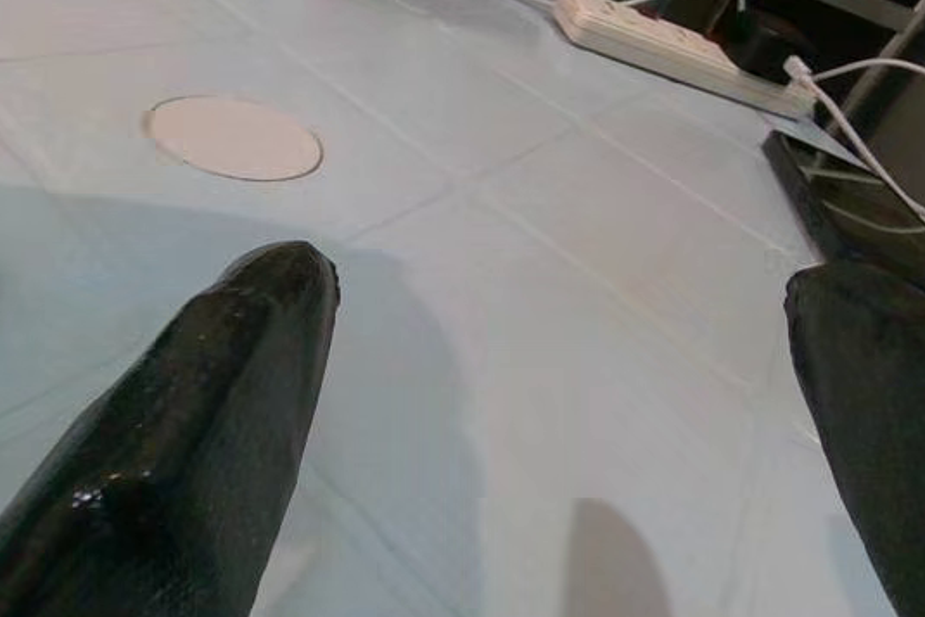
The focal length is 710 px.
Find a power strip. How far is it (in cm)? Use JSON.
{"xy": [678, 31], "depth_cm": 50.3}
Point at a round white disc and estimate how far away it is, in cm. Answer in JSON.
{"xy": [232, 137], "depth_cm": 20.7}
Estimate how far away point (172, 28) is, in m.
0.257
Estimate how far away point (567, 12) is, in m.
0.469
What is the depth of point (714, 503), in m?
0.149
